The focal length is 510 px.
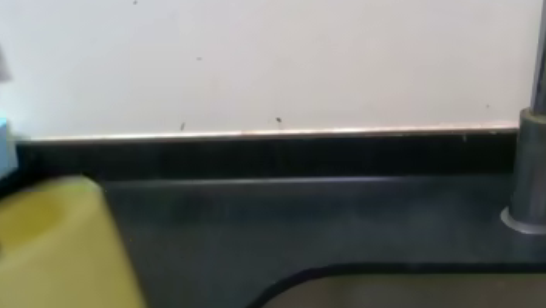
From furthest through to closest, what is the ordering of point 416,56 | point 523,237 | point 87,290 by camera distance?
point 416,56
point 523,237
point 87,290

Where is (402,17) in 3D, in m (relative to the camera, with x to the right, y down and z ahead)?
(0.115, -0.120, 0.443)

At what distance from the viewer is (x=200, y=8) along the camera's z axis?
0.472 meters

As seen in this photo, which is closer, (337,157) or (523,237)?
(523,237)

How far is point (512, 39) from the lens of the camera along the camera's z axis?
1.417 feet

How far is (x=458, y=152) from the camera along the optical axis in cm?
46.0

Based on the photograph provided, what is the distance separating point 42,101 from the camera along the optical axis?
53.5 cm

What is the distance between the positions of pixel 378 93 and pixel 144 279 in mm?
261

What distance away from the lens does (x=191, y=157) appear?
0.513 m

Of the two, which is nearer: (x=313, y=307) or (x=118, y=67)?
(x=313, y=307)

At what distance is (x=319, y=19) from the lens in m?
0.456

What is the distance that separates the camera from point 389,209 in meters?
0.430

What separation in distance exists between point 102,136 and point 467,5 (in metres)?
0.375

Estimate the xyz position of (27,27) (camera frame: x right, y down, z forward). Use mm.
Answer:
(-229, -119, 507)

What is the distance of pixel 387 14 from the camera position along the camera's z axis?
1.458ft

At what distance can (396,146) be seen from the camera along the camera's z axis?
0.470 meters

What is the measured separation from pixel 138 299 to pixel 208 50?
275mm

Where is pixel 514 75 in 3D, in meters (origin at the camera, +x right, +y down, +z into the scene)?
(0.220, -0.072, 0.443)

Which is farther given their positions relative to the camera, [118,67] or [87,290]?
[118,67]

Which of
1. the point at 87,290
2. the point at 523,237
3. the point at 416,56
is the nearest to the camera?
the point at 87,290

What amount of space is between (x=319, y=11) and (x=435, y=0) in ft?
0.334

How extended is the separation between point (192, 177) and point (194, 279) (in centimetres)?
16.0

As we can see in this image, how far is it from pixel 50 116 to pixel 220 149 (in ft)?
0.592
